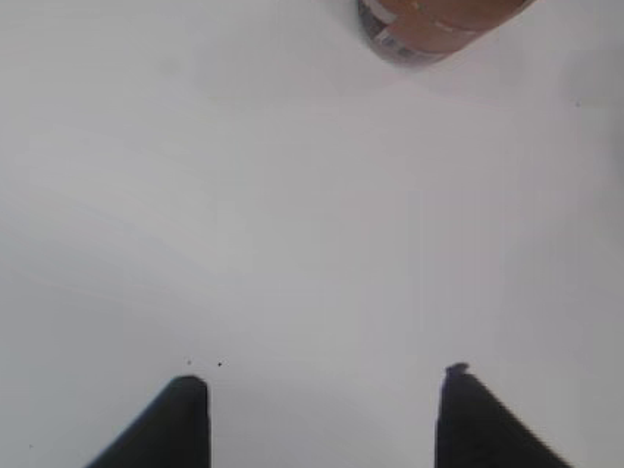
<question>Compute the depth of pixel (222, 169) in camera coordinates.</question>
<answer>30.6 cm</answer>
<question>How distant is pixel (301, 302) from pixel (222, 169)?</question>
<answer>6.7 cm</answer>
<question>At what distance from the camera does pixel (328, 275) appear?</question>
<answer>31.8 cm</answer>
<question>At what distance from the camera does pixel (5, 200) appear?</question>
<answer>28.3 cm</answer>
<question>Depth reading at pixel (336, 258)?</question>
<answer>31.9 cm</answer>
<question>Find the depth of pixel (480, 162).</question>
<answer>33.9 cm</answer>
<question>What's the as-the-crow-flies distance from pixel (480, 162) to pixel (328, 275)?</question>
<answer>9.1 cm</answer>
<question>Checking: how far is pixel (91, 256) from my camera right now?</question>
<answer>29.1 cm</answer>
